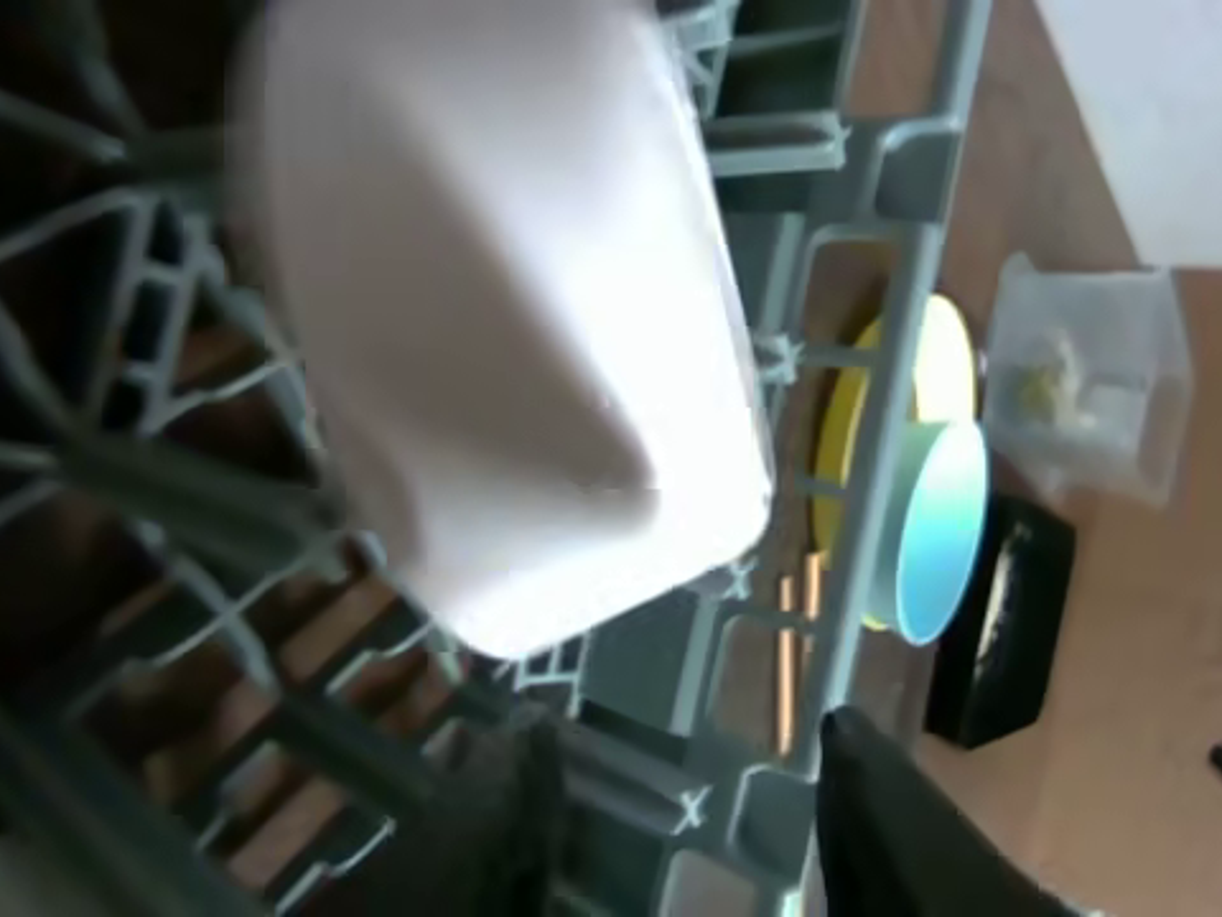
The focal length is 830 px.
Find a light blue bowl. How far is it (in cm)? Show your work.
Pixel: (922, 587)
Edges: (904, 639), (958, 424)
Span in the image = sqrt((958 - 904)^2 + (639 - 424)^2) = 222 px
Physical span ≈ 12.0 cm
Distance from the camera = focal length * physical span / span in the image = 830 * 12.0 / 222 = 44.9 cm
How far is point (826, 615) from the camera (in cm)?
23.1
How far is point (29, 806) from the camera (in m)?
0.13
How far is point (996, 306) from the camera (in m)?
0.60
